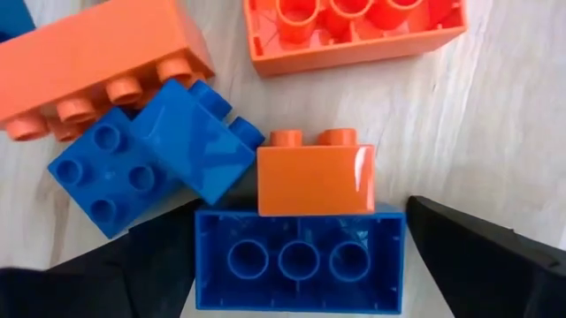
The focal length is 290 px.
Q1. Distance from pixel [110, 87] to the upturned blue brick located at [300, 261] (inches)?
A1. ~2.7 inches

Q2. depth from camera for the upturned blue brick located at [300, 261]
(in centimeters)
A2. ~8.2 centimeters

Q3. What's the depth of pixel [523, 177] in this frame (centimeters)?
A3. ~9.6 centimeters

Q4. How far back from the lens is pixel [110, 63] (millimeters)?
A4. ~66 millimeters

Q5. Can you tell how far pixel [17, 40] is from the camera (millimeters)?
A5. ~66 millimeters

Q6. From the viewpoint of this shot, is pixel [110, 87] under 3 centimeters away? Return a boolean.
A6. false

